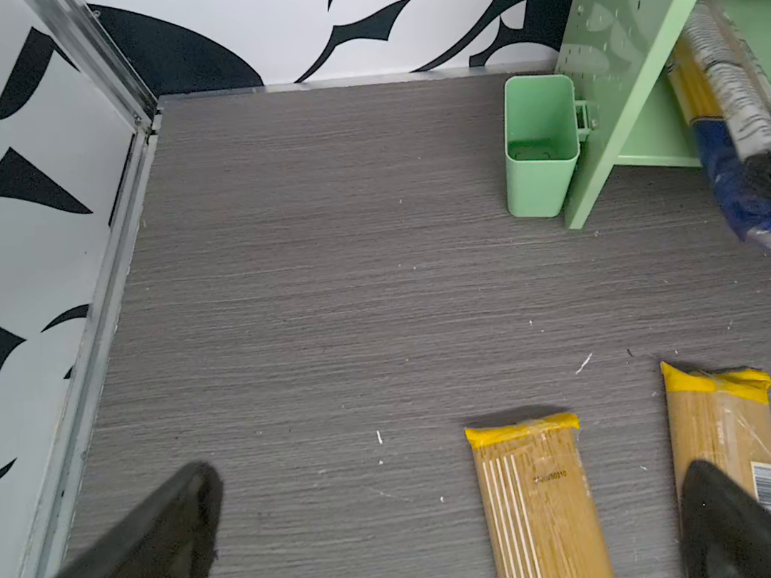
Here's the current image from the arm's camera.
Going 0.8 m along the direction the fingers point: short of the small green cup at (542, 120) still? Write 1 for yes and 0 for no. 0
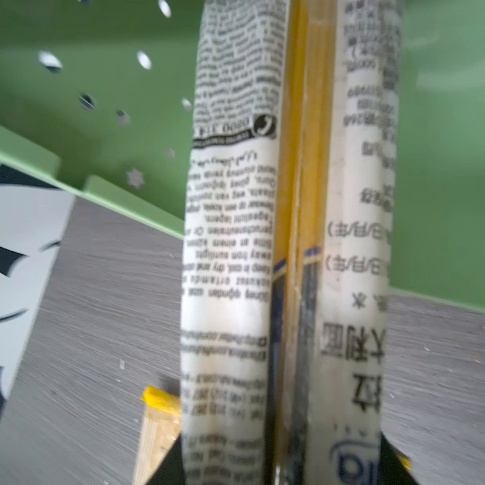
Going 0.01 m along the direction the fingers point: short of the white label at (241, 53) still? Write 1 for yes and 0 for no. 1
